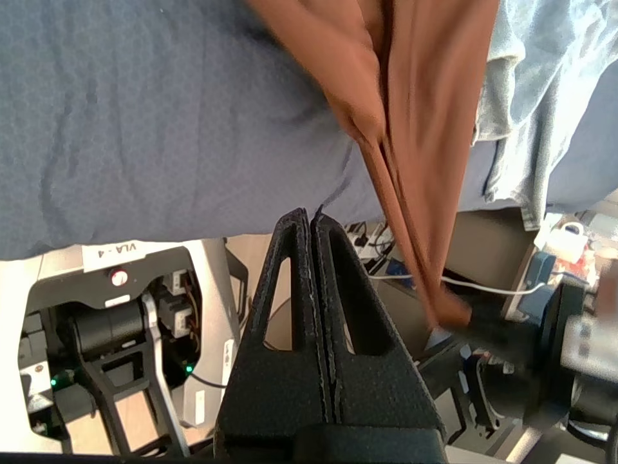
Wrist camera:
distance from camera to the point at (457, 249)?
(1) 6715 millimeters (2) 3138 millimeters (3) 14370 millimeters (4) 1466 millimeters
=> (4)
Distance of the point at (548, 225) relative to the point at (9, 192)?
(1) 8707 millimeters (2) 2492 millimeters (3) 1333 millimeters (4) 4658 millimeters
=> (3)
What's the range from the camera to the point at (9, 192)?
(1) 82 millimeters (2) 130 millimeters (3) 205 millimeters
=> (3)
I want to know how far the point at (150, 113) is from the camera.
(1) 239 millimeters (2) 150 millimeters
=> (1)
Camera distance of the point at (510, 84)?
(1) 476 millimeters (2) 118 millimeters (3) 954 millimeters (4) 237 millimeters
=> (1)
